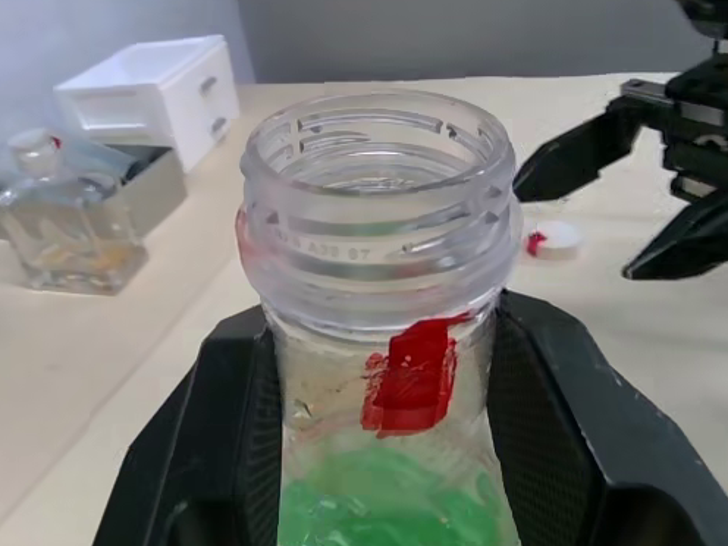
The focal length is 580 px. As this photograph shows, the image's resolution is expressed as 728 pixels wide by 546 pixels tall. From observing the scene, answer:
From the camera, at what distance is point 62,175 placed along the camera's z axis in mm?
428

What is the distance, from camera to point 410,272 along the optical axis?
6.8 cm

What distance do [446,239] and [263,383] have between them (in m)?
0.029

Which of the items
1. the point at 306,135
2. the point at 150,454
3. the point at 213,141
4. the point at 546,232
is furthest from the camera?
the point at 213,141

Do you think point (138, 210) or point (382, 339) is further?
point (138, 210)

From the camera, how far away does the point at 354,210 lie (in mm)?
65

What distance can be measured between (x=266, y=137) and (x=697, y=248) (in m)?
0.166

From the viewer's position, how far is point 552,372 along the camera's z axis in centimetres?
7.0

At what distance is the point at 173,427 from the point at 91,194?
0.419m

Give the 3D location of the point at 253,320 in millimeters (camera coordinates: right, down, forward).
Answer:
(-16, 7, 84)

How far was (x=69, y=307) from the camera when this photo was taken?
44.8 centimetres

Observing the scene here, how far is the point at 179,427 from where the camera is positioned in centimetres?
6.4

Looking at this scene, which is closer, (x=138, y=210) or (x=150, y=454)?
(x=150, y=454)

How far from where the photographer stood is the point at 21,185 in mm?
418

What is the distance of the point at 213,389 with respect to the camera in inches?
2.71

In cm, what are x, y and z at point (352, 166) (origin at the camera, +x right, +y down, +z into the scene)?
(-0.2, -1.6, 8.7)

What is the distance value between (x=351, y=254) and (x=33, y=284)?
478mm

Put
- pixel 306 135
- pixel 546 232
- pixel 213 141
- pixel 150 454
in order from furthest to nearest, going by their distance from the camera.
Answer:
1. pixel 213 141
2. pixel 546 232
3. pixel 306 135
4. pixel 150 454

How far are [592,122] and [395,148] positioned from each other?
8.29 inches

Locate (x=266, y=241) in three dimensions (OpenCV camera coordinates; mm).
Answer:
(-12, -4, 72)

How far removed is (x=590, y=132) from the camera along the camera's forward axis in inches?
10.46
